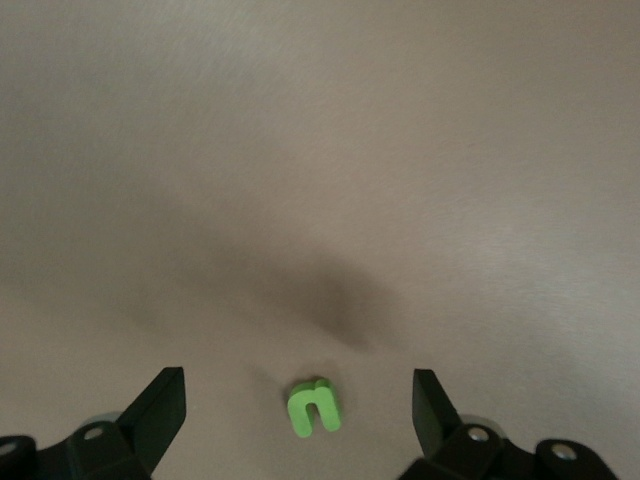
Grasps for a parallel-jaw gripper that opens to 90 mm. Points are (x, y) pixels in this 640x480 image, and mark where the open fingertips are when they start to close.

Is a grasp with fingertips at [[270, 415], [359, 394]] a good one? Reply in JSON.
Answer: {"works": true}

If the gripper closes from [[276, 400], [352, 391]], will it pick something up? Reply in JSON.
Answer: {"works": true}

